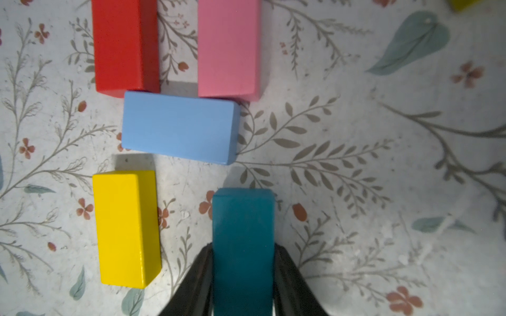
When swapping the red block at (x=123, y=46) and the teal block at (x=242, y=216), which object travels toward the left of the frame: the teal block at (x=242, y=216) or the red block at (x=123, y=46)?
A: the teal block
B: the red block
A
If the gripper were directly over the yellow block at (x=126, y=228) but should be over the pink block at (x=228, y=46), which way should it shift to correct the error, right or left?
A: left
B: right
B
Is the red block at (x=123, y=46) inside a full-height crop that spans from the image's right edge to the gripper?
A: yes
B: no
B
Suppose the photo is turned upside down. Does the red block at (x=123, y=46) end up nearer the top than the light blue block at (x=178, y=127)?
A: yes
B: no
B
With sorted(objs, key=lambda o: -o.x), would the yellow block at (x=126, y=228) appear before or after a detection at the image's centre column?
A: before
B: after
B
